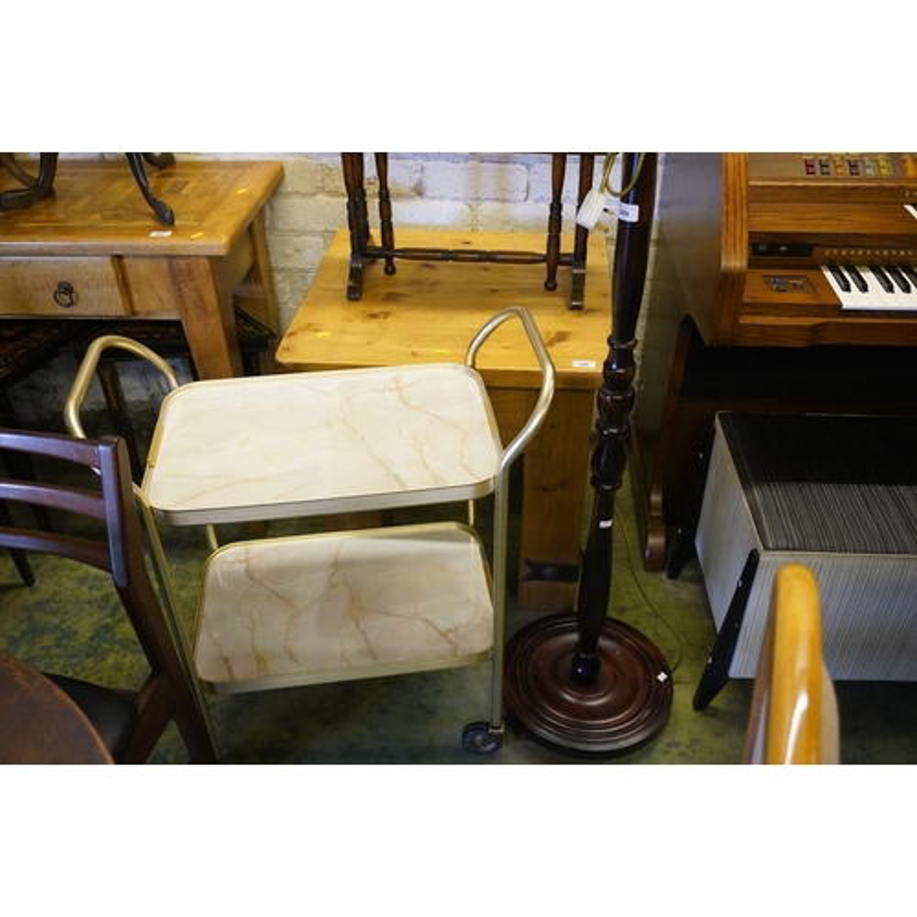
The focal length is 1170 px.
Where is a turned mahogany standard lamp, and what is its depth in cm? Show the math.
Location: (593, 648)
Endpoints: (582, 752), (648, 153)
Span in the image = √((648 - 582)² + (752 - 153)²) = 603 px
Actual span ≈ 121.4 cm
Distance = focal length × actual span / span in the image = 1170 × 121.4 / 603 = 235.6 cm
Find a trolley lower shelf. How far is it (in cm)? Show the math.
Location: (345, 607)
Endpoints: (198, 626), (488, 589)
Span in the image = √((488 - 198)² + (626 - 589)²) = 292 px
Actual span ≈ 54.5 cm
Distance = focal length × actual span / span in the image = 1170 × 54.5 / 292 = 218.4 cm
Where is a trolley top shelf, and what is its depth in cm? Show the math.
Location: (323, 444)
Endpoints: (147, 466), (496, 426)
Span in the image = √((496 - 147)² + (466 - 426)²) = 351 px
Actual span ≈ 58.7 cm
Distance = focal length × actual span / span in the image = 1170 × 58.7 / 351 = 195.7 cm
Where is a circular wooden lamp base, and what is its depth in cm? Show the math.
Location: (580, 703)
Endpoints: (507, 670), (670, 707)
Span in the image = √((670 - 507)² + (707 - 670)²) = 167 px
Actual span ≈ 34.2 cm
Distance = focal length × actual span / span in the image = 1170 × 34.2 / 167 = 239.6 cm
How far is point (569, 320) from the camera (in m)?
2.440
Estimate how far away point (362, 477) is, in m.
1.885
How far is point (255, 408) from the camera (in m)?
2.060
